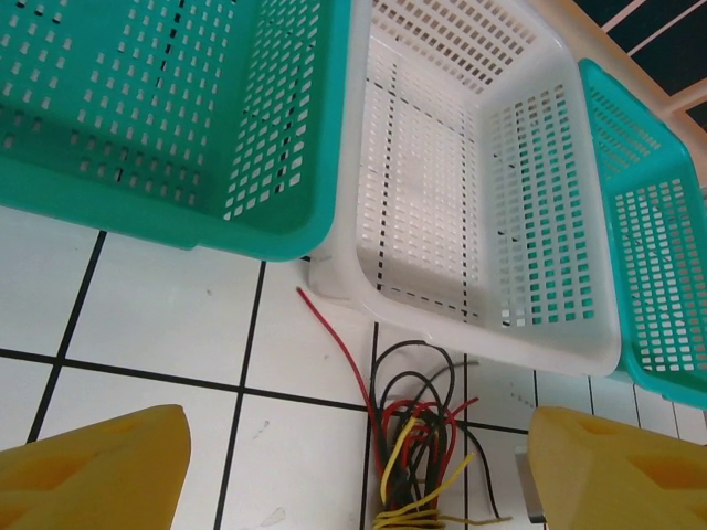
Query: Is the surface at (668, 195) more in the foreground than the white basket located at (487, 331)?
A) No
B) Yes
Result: A) No
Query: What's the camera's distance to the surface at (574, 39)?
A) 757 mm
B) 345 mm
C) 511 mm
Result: C) 511 mm
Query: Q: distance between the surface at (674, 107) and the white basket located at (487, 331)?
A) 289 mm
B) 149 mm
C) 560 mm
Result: C) 560 mm
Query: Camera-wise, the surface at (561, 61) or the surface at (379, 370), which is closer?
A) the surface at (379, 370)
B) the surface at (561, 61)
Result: A) the surface at (379, 370)
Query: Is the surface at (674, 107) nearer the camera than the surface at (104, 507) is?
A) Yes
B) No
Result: B) No
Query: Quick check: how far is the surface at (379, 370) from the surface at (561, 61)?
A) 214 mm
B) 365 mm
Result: B) 365 mm
